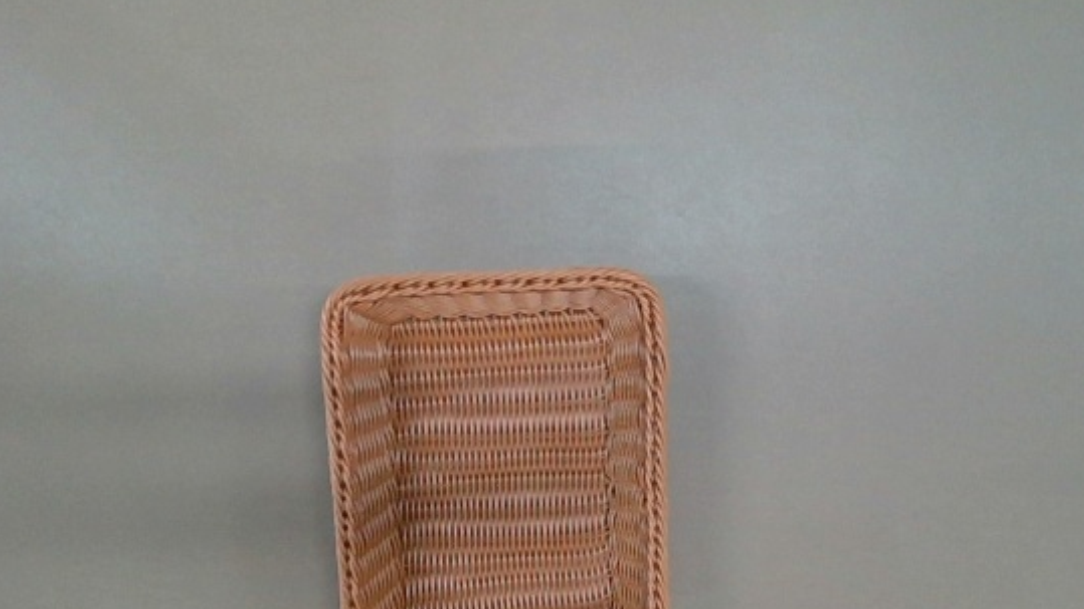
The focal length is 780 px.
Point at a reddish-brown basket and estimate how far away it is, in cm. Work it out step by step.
Position in the image: (497, 398)
Edge pixels: (337, 502), (664, 488)
Apparent span = √((664 - 337)² + (502 - 488)²) = 327 px
Physical span ≈ 24.1 cm
Depth = focal length · physical span / apparent span = 780 · 24.1 / 327 = 57.5 cm
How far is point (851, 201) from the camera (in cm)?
59.9
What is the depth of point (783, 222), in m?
0.600
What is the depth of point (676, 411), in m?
0.621
